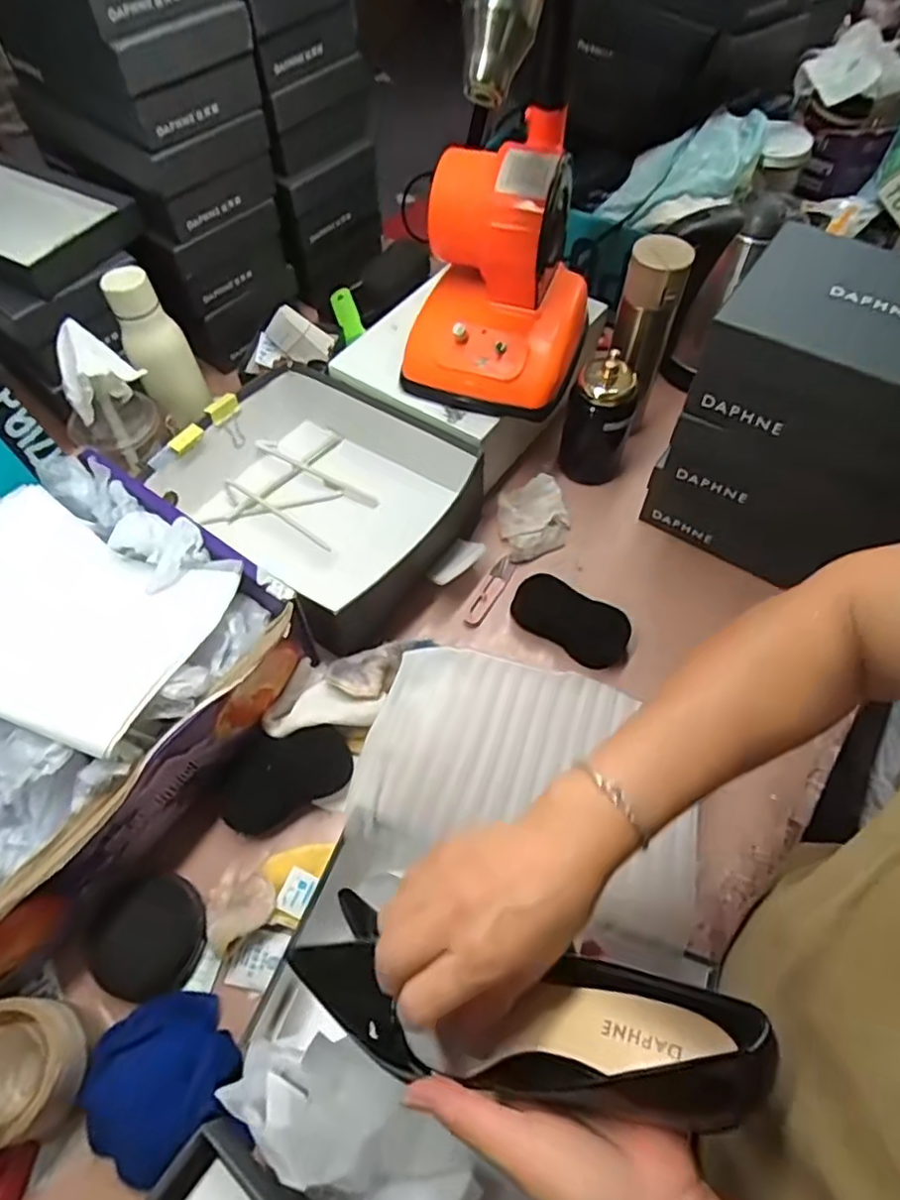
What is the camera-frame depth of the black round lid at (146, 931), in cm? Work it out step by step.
Edge pixels: (196, 889), (106, 993)
True span across the view ≈ 11.5 cm
Apparent span = √((196 − 106)² + (993 − 889)²) = 138 px
Focal length ≈ 650 px
Depth = focal length × true span ÷ apparent span = 650 × 11.5 ÷ 138 = 54.2 cm
